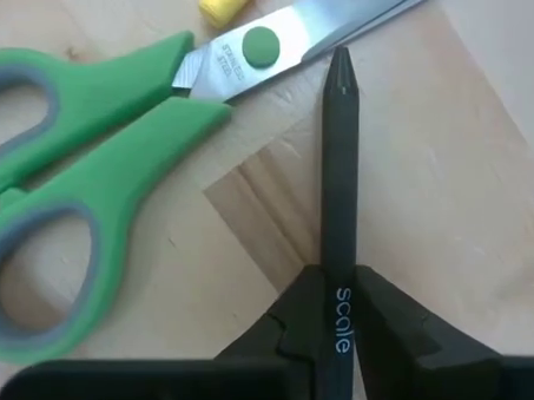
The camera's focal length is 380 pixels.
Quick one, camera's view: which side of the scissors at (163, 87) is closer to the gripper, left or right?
right

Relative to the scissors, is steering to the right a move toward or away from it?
away from

